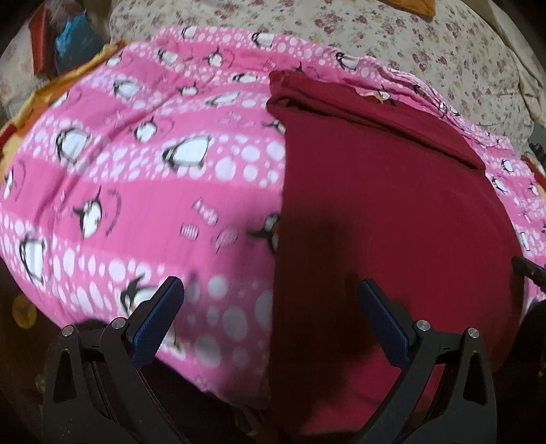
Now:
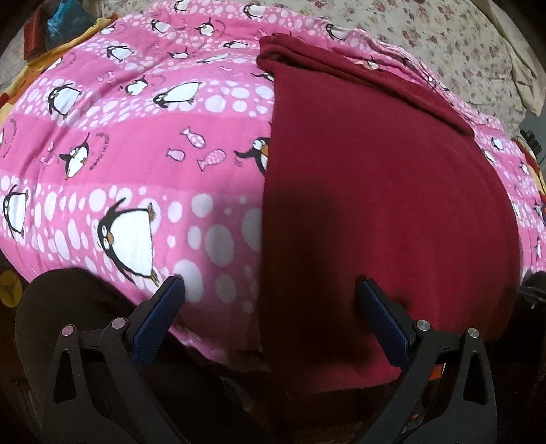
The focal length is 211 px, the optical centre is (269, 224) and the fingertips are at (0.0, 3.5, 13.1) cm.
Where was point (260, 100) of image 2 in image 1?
[270, 163]
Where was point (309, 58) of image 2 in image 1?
[320, 101]
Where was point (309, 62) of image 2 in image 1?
[320, 106]
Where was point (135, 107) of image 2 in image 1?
[145, 162]
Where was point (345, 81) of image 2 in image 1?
[357, 125]
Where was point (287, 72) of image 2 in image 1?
[298, 120]
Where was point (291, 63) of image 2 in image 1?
[302, 107]
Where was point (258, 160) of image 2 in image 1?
[269, 242]
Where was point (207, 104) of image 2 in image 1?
[218, 169]
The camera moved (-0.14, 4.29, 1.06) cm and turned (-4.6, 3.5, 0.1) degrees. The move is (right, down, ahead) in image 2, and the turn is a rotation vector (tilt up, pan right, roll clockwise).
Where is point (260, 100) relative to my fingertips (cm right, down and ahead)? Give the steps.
In image 1: (270, 163)
Lens distortion: too large to triangulate
Depth ≈ 16.5 cm
Right of the camera ≈ -0.9 cm
Down from the camera ≈ -11.1 cm
Offset = (right, down, depth) - fingertips = (-0.9, -11.1, 16.5) - (0.0, 3.5, 13.1) = (-0.9, -14.6, 3.4) cm
Would closing now pinch that exact spot? no
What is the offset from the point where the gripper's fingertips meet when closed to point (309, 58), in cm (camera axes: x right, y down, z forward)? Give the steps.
In image 1: (320, 101)
Lens distortion: too large to triangulate
Depth ≈ 20.3 cm
Right of the camera ≈ 5.0 cm
Down from the camera ≈ -21.0 cm
Offset = (right, down, depth) - fingertips = (5.0, -21.0, 20.3) - (0.0, 3.5, 13.1) = (5.0, -24.5, 7.2) cm
Would closing now pinch that exact spot? no
